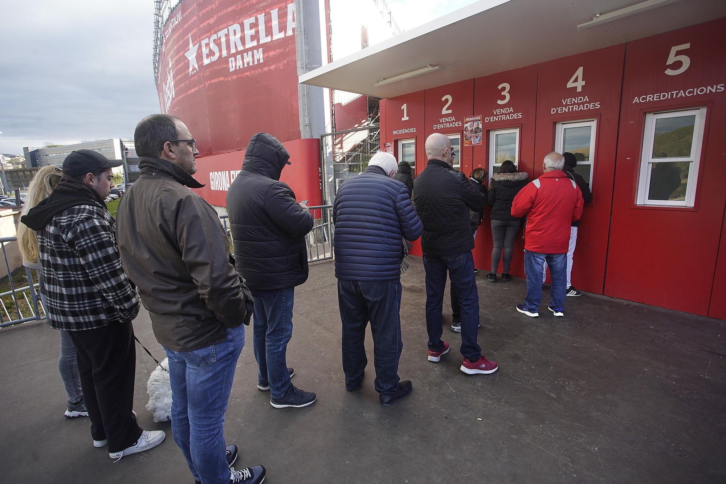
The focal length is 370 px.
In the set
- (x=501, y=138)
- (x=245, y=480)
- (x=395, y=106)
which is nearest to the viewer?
(x=245, y=480)

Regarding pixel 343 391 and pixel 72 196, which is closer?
pixel 72 196

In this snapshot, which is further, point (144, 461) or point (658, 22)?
point (658, 22)

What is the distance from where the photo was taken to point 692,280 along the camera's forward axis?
4383 millimetres

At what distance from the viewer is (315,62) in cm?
1203

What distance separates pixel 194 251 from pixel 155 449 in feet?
5.95

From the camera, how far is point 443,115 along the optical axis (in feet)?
22.1

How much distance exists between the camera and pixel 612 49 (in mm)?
4699

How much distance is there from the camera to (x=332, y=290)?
565 centimetres

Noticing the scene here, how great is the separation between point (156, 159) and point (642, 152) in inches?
211

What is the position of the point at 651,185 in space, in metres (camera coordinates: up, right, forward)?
(0.71, 3.62, 4.69)

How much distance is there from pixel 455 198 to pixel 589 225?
2.97 metres

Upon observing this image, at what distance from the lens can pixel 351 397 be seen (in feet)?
10.0

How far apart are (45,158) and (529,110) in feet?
337

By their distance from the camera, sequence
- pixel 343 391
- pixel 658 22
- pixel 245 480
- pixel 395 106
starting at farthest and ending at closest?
1. pixel 395 106
2. pixel 658 22
3. pixel 343 391
4. pixel 245 480

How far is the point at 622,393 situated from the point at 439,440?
1646 mm

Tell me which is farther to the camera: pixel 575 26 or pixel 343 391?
pixel 575 26

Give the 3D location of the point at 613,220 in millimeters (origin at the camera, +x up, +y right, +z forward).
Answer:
(283, 3305, 4926)

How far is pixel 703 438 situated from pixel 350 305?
99.7 inches

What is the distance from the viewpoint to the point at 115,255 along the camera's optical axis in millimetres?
2207

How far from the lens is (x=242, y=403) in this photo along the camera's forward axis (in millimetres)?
3010

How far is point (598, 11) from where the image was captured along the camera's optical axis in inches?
146

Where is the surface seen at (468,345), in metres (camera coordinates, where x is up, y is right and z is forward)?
(-0.92, 0.93, 3.31)
